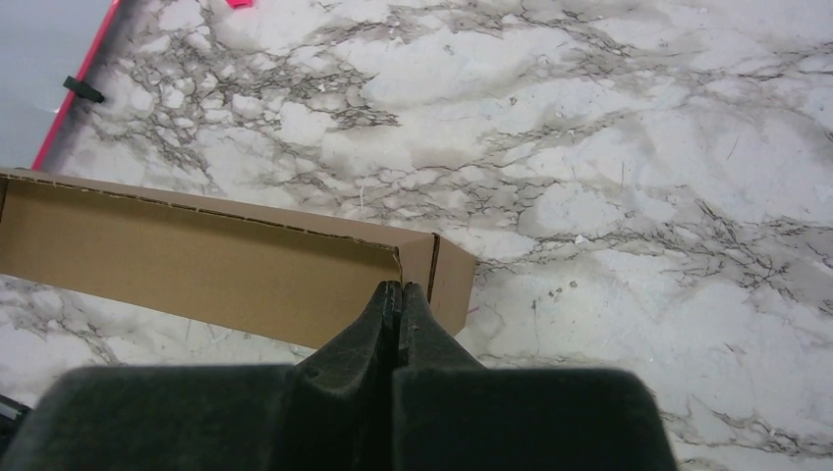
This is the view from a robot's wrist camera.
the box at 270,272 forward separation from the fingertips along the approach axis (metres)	0.04
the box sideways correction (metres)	0.07 left
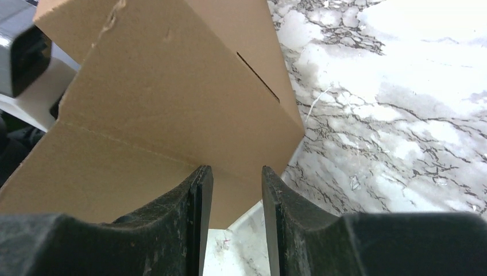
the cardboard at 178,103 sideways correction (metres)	0.03 left
